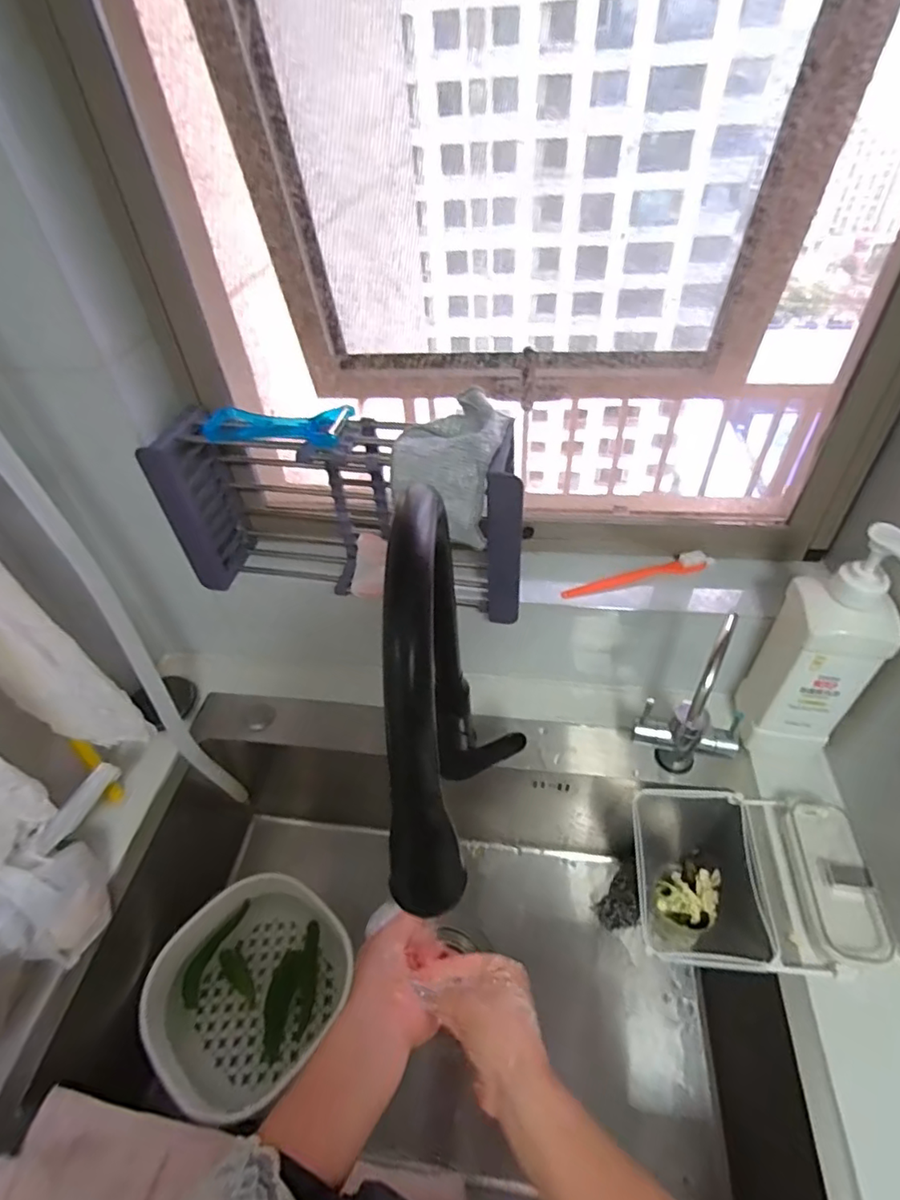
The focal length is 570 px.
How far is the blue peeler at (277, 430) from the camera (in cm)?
53.6
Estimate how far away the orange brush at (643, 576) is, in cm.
65.1
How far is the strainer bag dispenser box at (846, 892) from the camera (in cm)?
54.6
